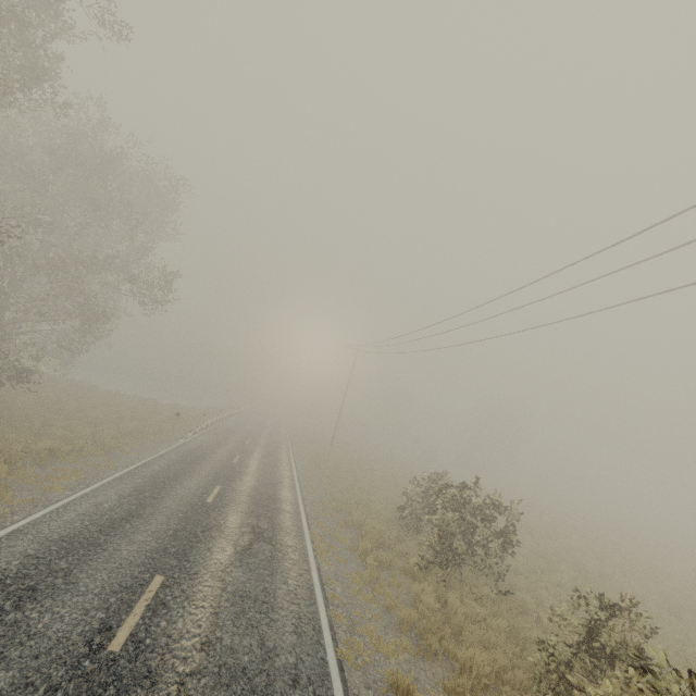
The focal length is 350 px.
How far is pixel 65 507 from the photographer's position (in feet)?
31.4

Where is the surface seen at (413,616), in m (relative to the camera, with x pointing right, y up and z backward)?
(1.56, -6.36, -8.26)

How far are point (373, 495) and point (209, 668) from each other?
54.7 ft

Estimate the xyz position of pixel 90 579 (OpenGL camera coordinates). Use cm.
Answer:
(-500, -450, -677)

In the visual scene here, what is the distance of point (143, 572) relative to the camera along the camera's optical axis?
24.3 ft

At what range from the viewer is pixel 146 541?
871 cm

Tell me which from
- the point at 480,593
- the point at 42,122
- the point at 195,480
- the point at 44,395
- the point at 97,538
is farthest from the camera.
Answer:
the point at 44,395

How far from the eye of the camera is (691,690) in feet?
13.2

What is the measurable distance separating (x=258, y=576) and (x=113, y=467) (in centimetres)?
919

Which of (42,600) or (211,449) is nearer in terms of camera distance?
(42,600)

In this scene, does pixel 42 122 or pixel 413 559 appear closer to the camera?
pixel 413 559

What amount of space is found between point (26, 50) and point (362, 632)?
60.8 ft

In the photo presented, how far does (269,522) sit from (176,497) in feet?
10.9

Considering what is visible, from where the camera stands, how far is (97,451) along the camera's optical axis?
15859 millimetres

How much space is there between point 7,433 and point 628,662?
20717 millimetres

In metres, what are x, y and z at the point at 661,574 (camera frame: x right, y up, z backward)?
(18.17, -13.13, -20.16)

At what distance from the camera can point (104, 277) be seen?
19.0 m

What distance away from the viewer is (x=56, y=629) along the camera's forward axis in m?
5.41

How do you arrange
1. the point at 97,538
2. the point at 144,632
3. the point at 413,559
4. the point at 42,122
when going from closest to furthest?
the point at 144,632 → the point at 97,538 → the point at 413,559 → the point at 42,122

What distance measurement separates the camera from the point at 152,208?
86.2ft

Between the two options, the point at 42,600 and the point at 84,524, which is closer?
the point at 42,600

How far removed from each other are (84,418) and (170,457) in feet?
22.8
